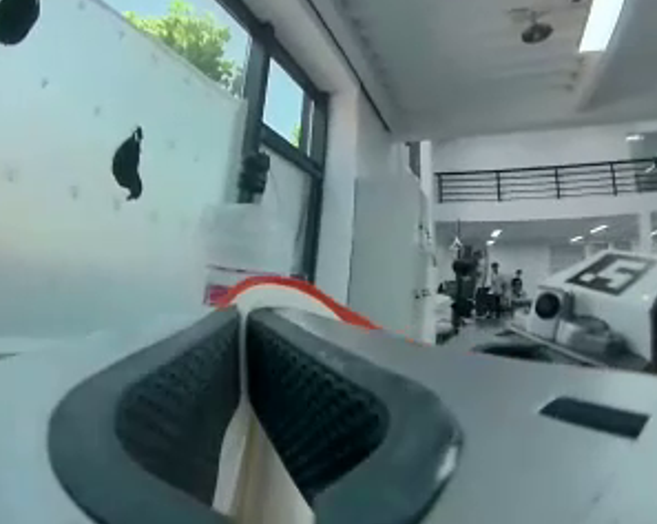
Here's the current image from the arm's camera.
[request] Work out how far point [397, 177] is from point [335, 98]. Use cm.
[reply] approx 84 centimetres
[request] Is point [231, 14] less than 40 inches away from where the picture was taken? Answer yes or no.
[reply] No
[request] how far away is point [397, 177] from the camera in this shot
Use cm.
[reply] It's about 228 centimetres away.
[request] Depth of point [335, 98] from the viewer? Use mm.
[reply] Its depth is about 2475 millimetres.
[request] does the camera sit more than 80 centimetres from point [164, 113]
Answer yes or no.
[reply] Yes
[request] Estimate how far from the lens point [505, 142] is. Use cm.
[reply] About 721 centimetres.
